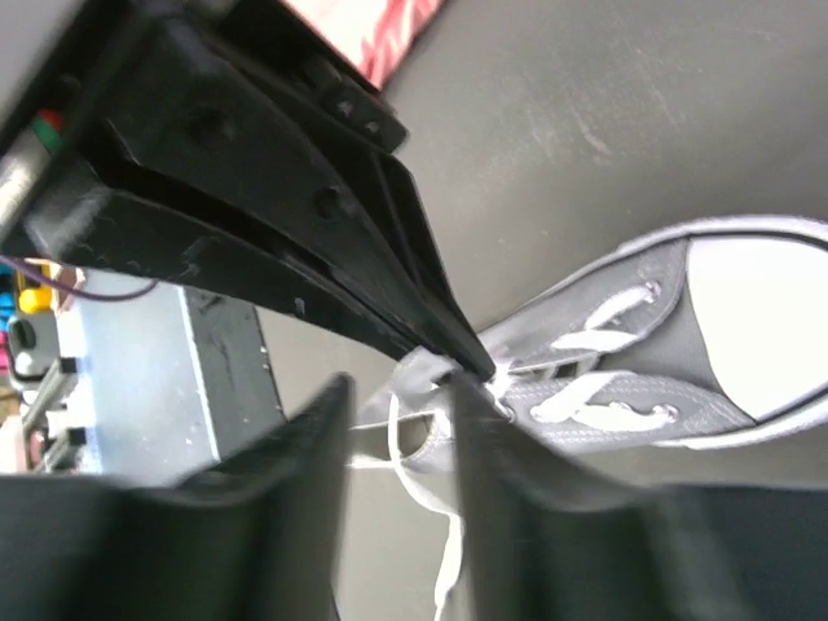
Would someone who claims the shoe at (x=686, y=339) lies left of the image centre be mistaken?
yes

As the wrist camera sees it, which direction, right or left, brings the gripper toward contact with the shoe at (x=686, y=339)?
right

